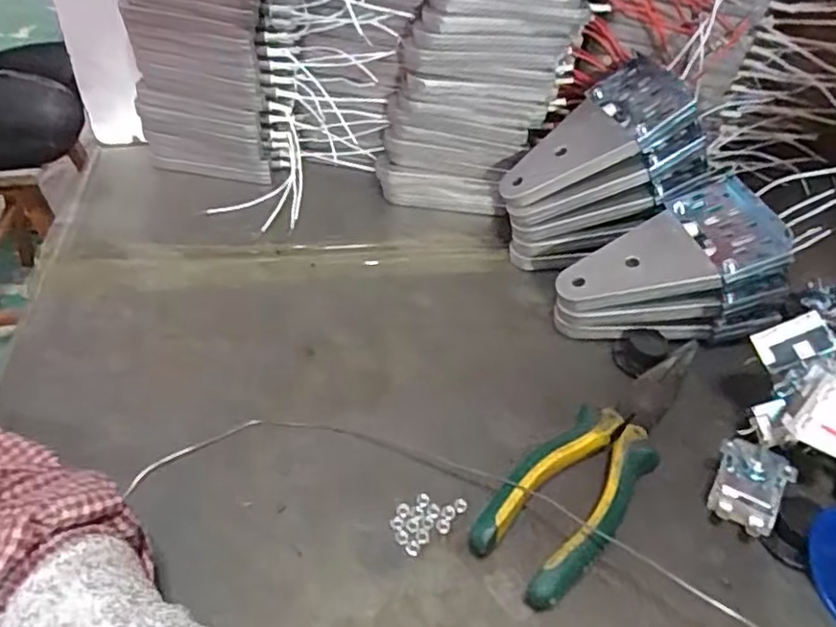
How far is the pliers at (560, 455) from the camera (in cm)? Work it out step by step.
Opposite edges: (694, 341), (535, 610)
Physical size across the line of sight ≈ 16.8 cm
Size in the image = √((694 − 535)² + (610 − 341)²) = 312 px
Focal length ≈ 650 px
Depth = focal length × physical size ÷ size in the image = 650 × 16.8 ÷ 312 = 35.0 cm
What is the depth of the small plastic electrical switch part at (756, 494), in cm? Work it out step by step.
Opposite edges: (764, 446), (730, 522)
Physical size across the line of sight ≈ 4.2 cm
Size in the image = √((764 − 730)² + (522 − 446)²) = 83 px
Depth = focal length × physical size ÷ size in the image = 650 × 4.2 ÷ 83 = 32.9 cm
